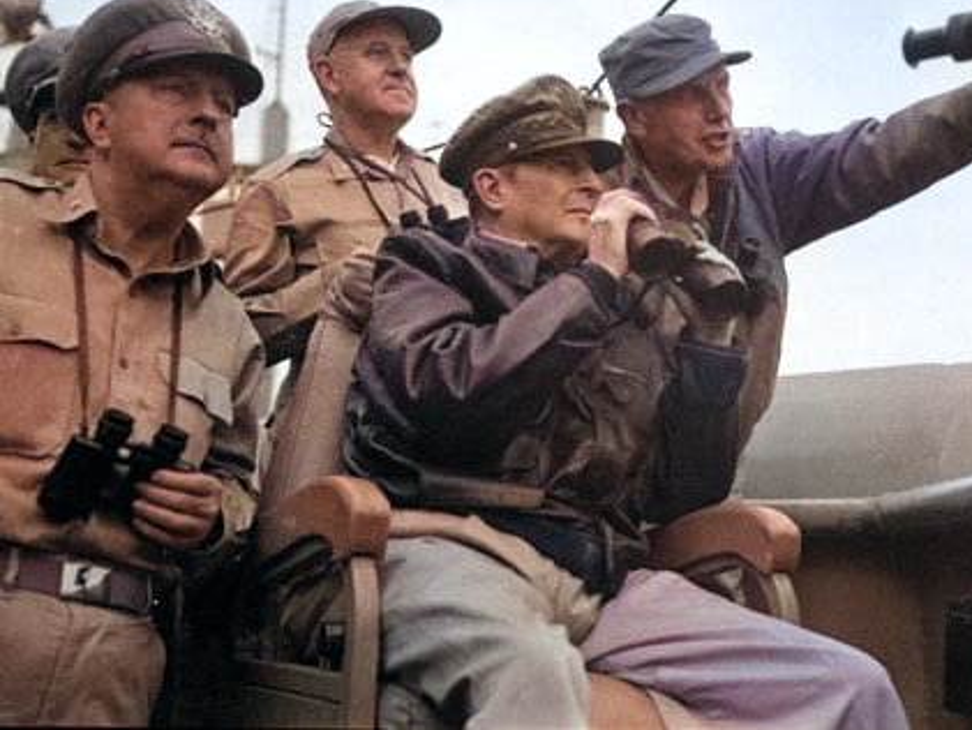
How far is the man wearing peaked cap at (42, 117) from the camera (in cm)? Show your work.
Edge pixels: (46, 31), (61, 184)
Real size ≈ 23.4 cm
Size in the image = √((61 - 46)² + (184 - 31)²) = 154 px
Focal length ≈ 1500 px
Depth = focal length · real size / size in the image = 1500 · 23.4 / 154 = 227.9 cm
